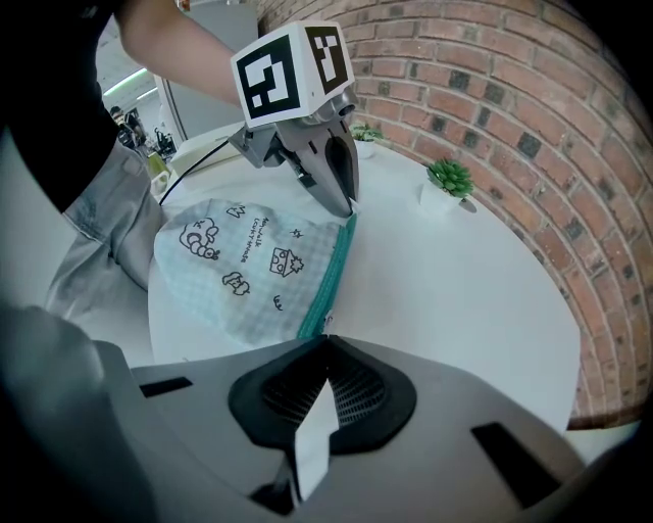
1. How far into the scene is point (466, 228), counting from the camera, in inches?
8.0
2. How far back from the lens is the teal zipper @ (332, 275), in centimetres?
13.3
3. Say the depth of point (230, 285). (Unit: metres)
0.105
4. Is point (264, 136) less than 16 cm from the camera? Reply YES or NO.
YES
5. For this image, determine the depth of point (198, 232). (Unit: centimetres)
10.7
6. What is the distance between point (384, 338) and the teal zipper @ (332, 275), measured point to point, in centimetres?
7.1
